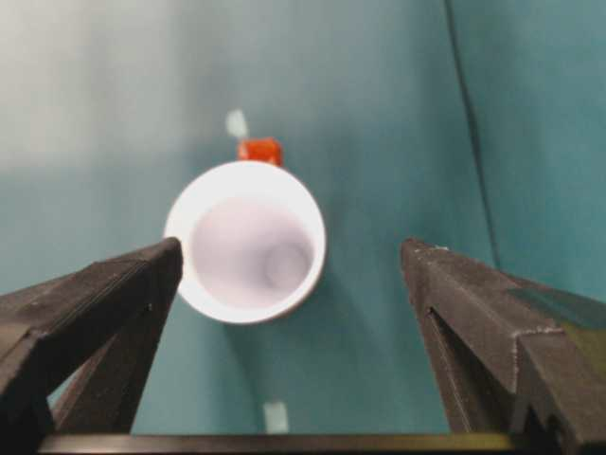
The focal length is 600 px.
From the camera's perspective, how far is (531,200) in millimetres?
388

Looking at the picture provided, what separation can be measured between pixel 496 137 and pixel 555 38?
0.085 metres

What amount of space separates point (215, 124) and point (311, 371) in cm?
17.0

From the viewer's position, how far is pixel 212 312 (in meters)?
0.286

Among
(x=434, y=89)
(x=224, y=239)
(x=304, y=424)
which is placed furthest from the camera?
(x=434, y=89)

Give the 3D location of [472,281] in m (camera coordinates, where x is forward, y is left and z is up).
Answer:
(0.089, -0.024, -0.004)

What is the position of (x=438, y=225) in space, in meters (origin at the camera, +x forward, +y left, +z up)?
(0.383, -0.080, 0.019)

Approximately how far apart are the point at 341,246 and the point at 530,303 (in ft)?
0.987

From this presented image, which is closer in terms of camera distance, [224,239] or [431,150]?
[224,239]

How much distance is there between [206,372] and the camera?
1.187 ft

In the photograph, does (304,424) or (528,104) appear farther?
(528,104)

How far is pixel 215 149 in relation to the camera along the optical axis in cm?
38.4

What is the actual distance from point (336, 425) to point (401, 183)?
0.518 ft

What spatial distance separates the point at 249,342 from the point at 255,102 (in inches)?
6.13

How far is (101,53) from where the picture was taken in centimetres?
38.9

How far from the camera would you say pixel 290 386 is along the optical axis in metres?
0.362

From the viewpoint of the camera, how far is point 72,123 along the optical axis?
0.382 m

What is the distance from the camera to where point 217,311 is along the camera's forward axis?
28.7cm

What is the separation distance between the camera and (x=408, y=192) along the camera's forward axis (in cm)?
38.5

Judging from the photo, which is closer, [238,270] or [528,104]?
[238,270]

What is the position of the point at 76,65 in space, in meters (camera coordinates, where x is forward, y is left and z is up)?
(0.387, 0.157, 0.125)

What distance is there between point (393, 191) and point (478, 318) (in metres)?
0.310

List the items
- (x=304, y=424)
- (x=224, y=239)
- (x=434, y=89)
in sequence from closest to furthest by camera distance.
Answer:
(x=224, y=239), (x=304, y=424), (x=434, y=89)
